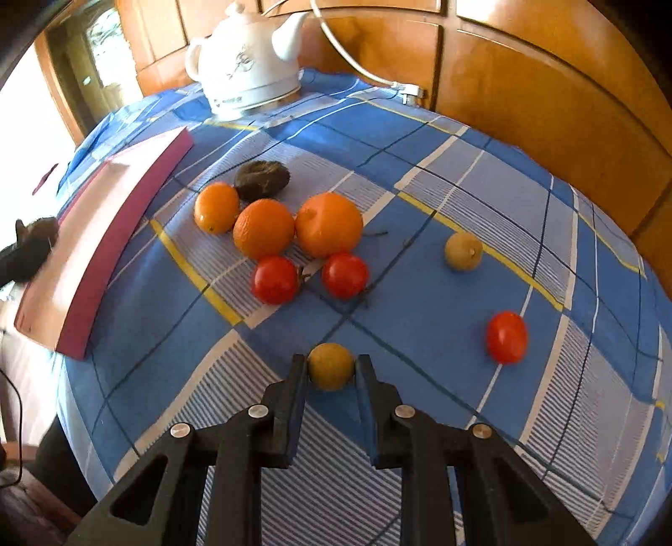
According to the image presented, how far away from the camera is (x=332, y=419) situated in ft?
0.391

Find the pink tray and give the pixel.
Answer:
[84,235]

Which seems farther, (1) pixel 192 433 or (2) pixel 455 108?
(2) pixel 455 108

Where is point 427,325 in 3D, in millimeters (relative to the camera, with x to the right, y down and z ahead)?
(56, 19, 142)

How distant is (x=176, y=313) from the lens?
0.148 m

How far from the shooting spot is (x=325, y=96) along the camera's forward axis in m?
0.310

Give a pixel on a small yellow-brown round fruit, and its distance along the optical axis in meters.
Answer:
[331,364], 0.112 meters

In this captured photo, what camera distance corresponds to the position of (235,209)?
0.168m

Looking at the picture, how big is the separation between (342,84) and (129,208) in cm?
38.1

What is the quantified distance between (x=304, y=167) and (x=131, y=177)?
259mm

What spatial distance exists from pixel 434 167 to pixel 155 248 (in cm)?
25.7

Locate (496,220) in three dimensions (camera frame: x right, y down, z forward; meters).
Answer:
(0.138, -0.061, 0.178)

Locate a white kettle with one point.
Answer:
(248, 63)

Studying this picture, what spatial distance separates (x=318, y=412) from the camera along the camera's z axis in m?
0.121

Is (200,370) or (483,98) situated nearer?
(200,370)

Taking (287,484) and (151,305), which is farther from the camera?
(151,305)

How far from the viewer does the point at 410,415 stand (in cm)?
7.4

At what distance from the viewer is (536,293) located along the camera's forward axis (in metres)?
0.146

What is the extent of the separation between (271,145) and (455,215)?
0.193 m

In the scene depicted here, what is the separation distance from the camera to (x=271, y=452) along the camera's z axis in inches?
2.43
